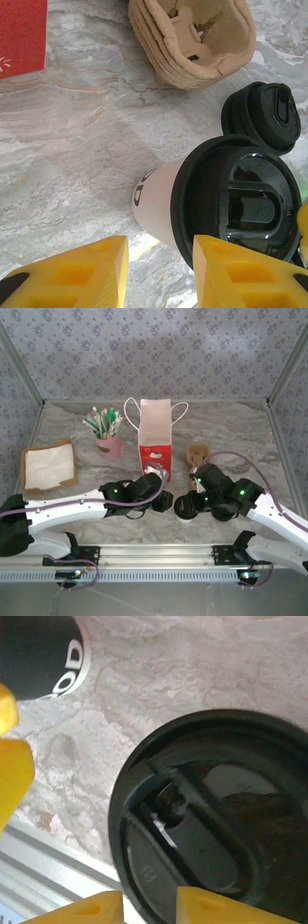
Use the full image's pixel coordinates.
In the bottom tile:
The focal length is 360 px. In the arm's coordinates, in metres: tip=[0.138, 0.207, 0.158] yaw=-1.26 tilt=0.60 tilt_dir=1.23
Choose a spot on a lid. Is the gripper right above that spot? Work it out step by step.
Lid: pixel (242, 824)
Where the gripper would land: (183, 876)
Gap right in the picture ≈ 0.018 m
Gap up in the picture ≈ 0.017 m
Picture right, in the arm's axes = (cos(yaw), sin(yaw)) = (cos(-1.26), sin(-1.26)) = (0.306, -0.952)
Picture up, in the arm's axes = (-sin(yaw), cos(yaw)) = (0.952, 0.306)
Move = gap right × picture right + gap up × picture up = 0.018 × (0.306, -0.952) + 0.017 × (0.952, 0.306) = (0.022, -0.012) m
New position = tip + move = (0.138, 0.207) + (0.022, -0.012) = (0.160, 0.195) m
Distance to move = √(0.022² + (-0.012)²) = 0.025 m
Lined up (within 0.02 m)? 0.025 ≥ 0.02, so no
